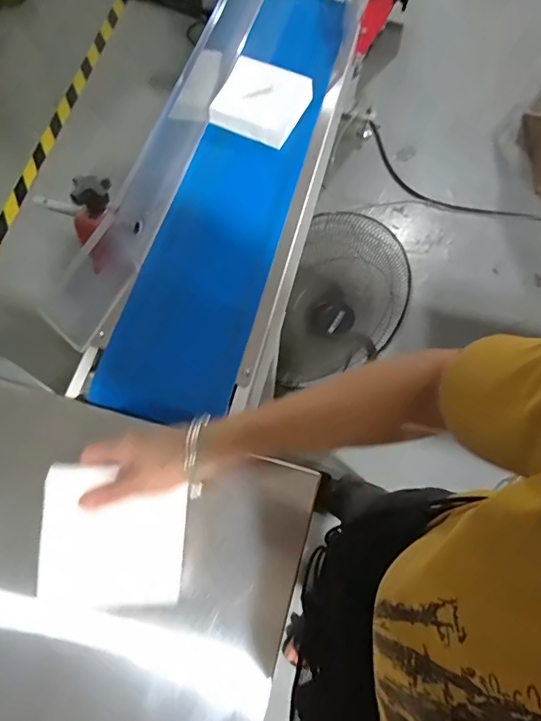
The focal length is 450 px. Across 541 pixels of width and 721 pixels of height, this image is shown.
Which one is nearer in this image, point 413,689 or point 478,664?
point 478,664

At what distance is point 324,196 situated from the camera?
5.542 feet

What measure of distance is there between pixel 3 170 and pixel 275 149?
143.3 centimetres

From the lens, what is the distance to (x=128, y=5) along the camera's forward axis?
6.631ft

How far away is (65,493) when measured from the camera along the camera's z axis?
0.381 m

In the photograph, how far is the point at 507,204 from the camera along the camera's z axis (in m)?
1.745

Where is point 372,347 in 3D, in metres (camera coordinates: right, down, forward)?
(0.330, -0.041, 1.442)

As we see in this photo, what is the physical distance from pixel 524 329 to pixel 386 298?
582 mm

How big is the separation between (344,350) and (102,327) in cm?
103.5

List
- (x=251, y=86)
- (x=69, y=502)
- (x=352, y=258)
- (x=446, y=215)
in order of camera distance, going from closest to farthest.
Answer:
1. (x=69, y=502)
2. (x=251, y=86)
3. (x=352, y=258)
4. (x=446, y=215)

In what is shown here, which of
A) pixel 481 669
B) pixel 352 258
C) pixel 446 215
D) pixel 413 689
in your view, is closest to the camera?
pixel 481 669

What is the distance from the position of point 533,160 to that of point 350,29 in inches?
53.66

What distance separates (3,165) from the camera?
1615mm

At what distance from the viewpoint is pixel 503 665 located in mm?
188

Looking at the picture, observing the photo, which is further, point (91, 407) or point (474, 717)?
point (91, 407)

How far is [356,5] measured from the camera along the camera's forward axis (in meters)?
0.732

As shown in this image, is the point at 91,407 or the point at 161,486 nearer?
the point at 161,486

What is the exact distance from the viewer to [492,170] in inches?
68.38

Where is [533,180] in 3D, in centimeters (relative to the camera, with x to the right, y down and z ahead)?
(102.0, -69.9, 172.7)

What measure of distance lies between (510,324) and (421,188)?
2.143 feet

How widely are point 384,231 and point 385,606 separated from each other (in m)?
0.987

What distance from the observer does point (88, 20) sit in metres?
1.926

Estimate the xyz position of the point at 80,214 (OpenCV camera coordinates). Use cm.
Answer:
(-21.6, -16.6, 50.8)
